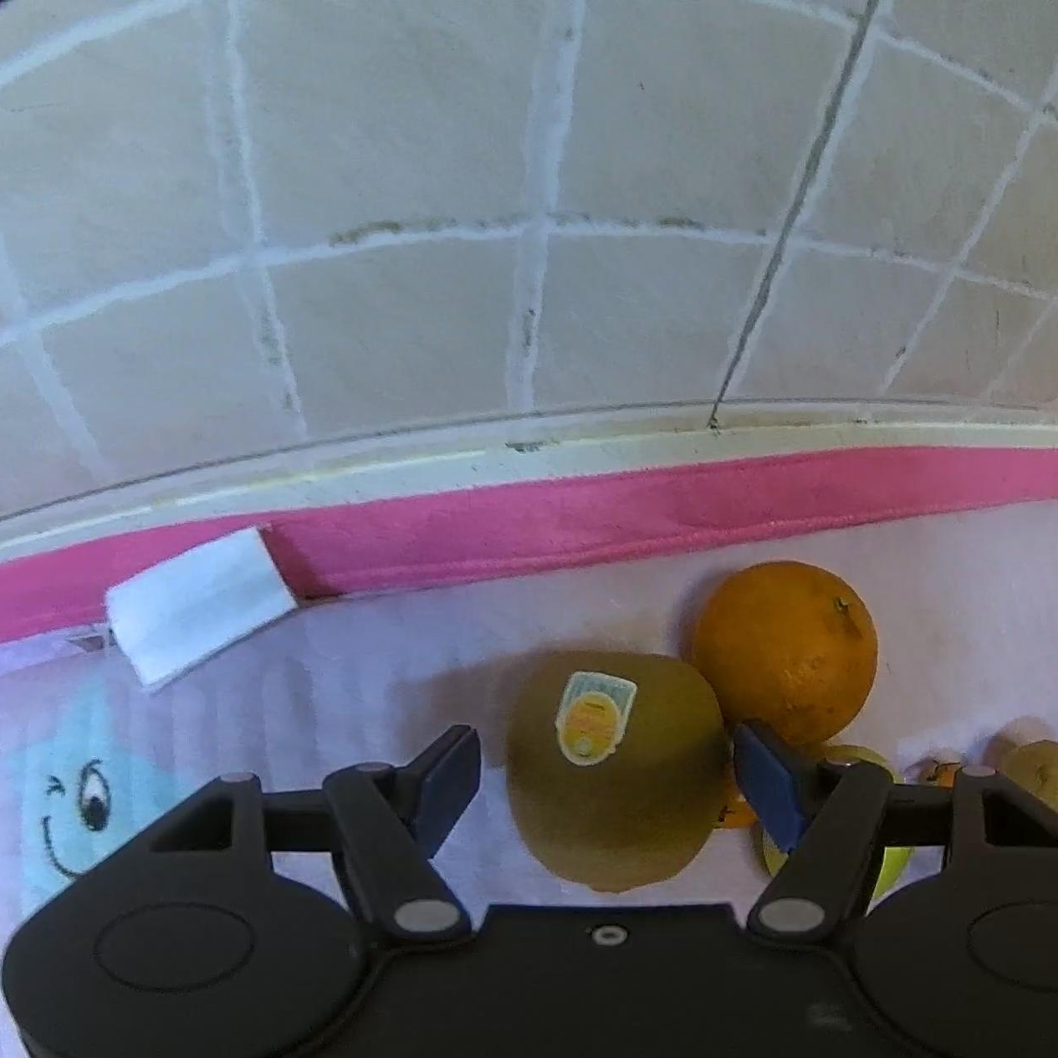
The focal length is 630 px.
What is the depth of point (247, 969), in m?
0.05
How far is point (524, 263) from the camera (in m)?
0.15
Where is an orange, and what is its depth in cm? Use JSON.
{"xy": [784, 647], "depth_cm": 16.8}
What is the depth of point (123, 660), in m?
0.16
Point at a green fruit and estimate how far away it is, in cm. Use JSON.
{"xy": [626, 820], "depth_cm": 14.3}
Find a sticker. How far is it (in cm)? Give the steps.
Pixel: (594, 707)
Endpoints: (579, 765), (604, 674)
Apparent span = √((604 - 579)² + (765 - 674)²) = 94 px
Real span ≈ 2.3 cm
Depth = focal length × real span / apparent span = 630 × 2.3 / 94 = 15.4 cm
